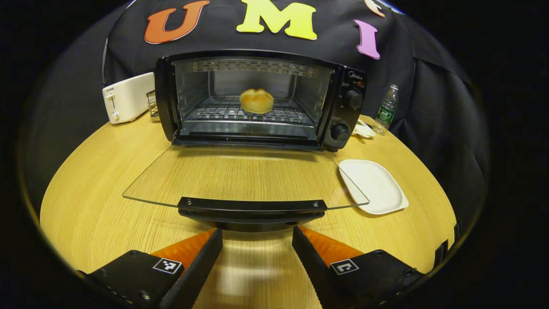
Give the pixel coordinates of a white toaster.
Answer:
(127, 96)

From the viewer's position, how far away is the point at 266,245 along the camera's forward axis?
14.0 centimetres

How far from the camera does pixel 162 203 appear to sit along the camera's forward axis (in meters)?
0.153

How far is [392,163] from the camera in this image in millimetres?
305

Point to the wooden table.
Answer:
[95,199]

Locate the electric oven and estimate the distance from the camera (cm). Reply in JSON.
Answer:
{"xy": [257, 103], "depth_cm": 26.4}

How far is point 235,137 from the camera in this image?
0.252m

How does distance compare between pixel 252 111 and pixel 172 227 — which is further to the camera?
pixel 252 111

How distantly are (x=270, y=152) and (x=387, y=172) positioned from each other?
23.3cm

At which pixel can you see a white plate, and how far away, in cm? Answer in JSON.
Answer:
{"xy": [373, 186], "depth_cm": 22.2}

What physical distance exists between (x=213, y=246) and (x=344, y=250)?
103mm

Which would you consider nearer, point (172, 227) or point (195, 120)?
point (172, 227)

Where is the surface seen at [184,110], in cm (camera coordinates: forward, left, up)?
(24.4, 16.2, 9.5)

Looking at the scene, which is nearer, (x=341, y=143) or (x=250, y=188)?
(x=250, y=188)

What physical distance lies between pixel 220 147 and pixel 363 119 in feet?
1.822

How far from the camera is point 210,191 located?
18.7 cm

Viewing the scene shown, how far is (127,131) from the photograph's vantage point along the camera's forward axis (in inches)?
11.50

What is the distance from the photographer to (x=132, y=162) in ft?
0.674

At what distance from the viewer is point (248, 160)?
252 mm

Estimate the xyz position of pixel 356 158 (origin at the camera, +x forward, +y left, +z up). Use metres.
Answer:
(0.296, -0.171, -0.008)

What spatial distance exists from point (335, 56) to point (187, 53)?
60.7 centimetres
